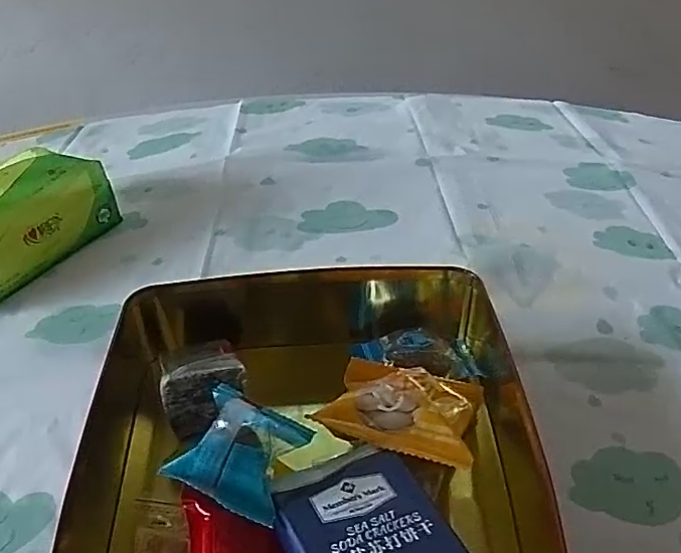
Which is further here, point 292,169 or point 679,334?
point 292,169

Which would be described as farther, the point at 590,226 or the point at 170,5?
the point at 170,5

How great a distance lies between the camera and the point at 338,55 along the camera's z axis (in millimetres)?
1241

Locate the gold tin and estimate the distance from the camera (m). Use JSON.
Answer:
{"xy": [89, 470], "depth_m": 0.217}

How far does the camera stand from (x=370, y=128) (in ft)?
1.862

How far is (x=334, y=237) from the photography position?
41.7 centimetres

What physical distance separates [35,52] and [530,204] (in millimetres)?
1175

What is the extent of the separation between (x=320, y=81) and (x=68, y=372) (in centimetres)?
106.6

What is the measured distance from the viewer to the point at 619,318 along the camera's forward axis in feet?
1.155

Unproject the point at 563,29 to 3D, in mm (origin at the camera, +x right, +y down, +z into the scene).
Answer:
(485, -540, 1186)

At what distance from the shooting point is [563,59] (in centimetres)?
122.2

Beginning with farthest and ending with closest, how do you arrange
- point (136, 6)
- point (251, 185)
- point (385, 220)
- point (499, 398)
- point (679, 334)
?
1. point (136, 6)
2. point (251, 185)
3. point (385, 220)
4. point (679, 334)
5. point (499, 398)

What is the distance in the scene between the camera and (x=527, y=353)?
32.6 cm

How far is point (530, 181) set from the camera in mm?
485

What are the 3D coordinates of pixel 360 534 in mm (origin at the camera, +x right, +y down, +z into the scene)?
(9, 85, 195)

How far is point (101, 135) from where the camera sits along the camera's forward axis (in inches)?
23.95

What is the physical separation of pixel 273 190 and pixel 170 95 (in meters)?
0.921

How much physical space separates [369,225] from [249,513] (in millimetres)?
262
